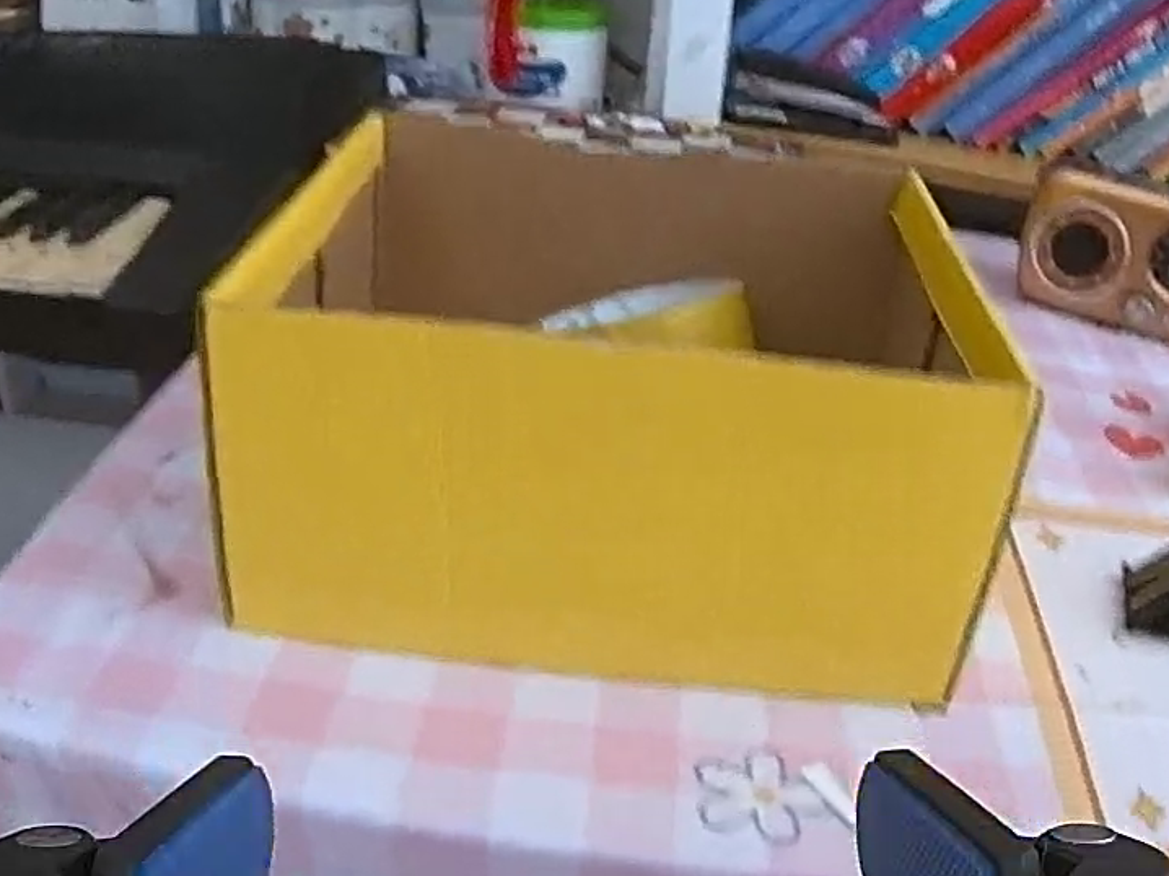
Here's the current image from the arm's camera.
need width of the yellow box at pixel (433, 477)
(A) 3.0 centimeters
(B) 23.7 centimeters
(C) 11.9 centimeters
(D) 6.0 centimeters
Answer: B
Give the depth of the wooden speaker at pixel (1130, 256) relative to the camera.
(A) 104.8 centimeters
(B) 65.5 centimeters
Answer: B
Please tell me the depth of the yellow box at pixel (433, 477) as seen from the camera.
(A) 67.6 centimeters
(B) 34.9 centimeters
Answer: B
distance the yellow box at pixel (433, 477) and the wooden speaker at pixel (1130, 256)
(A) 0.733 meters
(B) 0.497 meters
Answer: B
